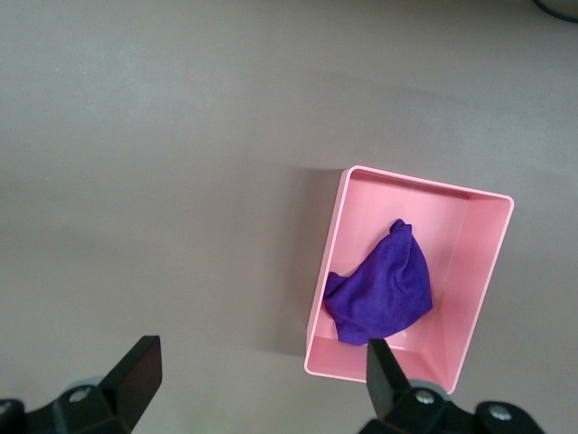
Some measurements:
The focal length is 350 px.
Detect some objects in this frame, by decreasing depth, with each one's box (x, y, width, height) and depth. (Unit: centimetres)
- pink plastic bin: [304, 166, 210, 227]; 60.0 cm
- purple cloth: [323, 220, 110, 124]; 59.8 cm

